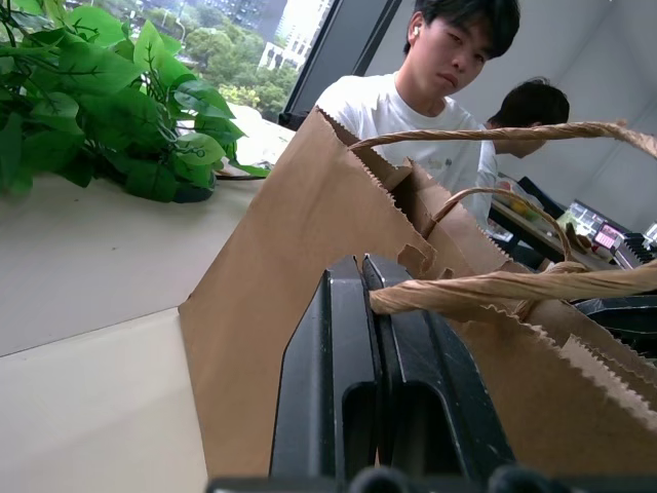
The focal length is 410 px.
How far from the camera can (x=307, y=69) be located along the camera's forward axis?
94.5 cm

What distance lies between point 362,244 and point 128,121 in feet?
1.045

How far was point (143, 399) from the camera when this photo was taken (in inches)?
8.13

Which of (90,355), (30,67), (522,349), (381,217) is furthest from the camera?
(30,67)

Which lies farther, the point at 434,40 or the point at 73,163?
the point at 434,40

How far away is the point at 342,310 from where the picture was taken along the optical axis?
0.226 feet

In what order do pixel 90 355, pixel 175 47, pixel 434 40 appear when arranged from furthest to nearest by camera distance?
1. pixel 434 40
2. pixel 175 47
3. pixel 90 355

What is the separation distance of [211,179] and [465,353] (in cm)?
42.6

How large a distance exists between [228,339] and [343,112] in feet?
2.362

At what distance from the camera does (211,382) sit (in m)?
0.215

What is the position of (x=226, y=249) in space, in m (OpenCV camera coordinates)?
(-0.062, -0.001, 0.244)

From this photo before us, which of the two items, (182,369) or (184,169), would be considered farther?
(184,169)

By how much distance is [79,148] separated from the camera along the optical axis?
36.9cm

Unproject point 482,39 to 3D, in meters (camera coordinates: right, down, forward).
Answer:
(0.285, -0.394, 0.746)

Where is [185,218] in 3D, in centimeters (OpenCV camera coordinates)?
(-15.0, -3.4, 42.0)

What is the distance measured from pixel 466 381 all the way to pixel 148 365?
209 millimetres

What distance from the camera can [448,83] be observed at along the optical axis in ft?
2.667

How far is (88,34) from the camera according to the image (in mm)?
416

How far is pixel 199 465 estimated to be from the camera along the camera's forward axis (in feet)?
0.625

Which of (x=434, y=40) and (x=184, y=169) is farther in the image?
(x=434, y=40)

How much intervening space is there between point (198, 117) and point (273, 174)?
24.1 centimetres

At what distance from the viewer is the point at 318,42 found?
3.041 ft

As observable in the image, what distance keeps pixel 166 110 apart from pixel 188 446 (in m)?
0.318
